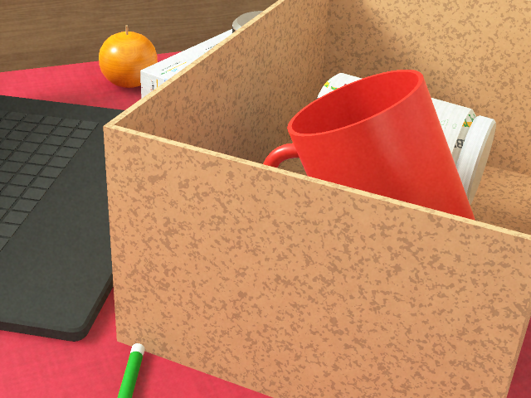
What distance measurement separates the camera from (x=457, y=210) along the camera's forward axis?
54.3 cm

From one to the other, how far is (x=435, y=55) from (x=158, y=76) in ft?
0.939

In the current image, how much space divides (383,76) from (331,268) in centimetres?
15.4

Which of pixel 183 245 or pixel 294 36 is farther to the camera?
pixel 294 36

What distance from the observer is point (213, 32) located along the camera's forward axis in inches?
49.14

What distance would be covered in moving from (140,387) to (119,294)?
63 millimetres

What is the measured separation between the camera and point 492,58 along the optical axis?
0.782m

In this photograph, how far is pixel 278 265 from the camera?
507 millimetres

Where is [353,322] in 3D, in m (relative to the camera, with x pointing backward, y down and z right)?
(-0.504, 0.072, 0.052)

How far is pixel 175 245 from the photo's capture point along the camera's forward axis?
53.5 cm

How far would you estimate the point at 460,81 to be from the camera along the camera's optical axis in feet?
2.642

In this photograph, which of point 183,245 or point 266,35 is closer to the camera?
point 183,245

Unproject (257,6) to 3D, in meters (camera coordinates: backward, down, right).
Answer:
(-1.254, -0.282, -0.012)

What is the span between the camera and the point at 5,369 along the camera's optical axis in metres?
0.575

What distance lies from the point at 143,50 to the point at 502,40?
0.378 m

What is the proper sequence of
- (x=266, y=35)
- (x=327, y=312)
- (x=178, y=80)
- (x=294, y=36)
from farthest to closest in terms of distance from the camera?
(x=294, y=36)
(x=266, y=35)
(x=178, y=80)
(x=327, y=312)

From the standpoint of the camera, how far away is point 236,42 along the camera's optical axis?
0.648 metres

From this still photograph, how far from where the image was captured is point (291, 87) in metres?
0.789

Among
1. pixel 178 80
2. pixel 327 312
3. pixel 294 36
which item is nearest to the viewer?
pixel 327 312

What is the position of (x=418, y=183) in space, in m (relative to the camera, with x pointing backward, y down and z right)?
(-0.522, -0.009, 0.093)

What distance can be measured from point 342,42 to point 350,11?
33 millimetres

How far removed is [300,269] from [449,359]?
99 mm

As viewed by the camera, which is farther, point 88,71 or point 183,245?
point 88,71
